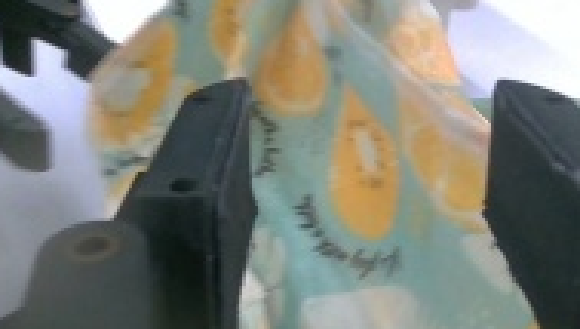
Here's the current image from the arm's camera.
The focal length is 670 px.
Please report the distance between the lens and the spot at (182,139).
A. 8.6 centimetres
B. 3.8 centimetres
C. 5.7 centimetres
A
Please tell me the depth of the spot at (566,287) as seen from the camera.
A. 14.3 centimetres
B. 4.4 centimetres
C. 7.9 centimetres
C
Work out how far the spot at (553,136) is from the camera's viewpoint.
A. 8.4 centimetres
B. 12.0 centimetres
A
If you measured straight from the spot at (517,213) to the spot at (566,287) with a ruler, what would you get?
1.5 centimetres
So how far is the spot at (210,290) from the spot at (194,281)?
0.2 centimetres
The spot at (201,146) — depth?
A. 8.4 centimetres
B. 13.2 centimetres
A
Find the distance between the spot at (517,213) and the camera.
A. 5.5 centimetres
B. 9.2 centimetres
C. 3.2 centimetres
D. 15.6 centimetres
B
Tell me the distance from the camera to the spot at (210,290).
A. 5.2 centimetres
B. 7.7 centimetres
B
